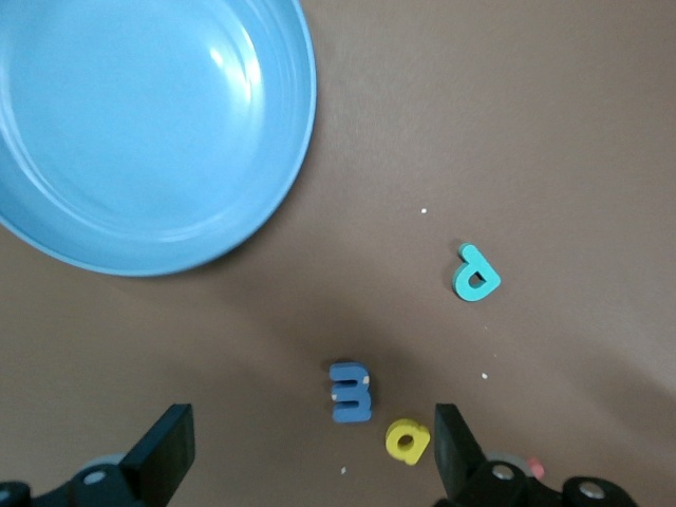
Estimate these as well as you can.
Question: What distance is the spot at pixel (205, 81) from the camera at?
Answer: Approx. 22.7 cm

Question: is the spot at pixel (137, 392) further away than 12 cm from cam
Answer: Yep

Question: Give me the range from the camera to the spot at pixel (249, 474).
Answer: Approx. 26.7 cm

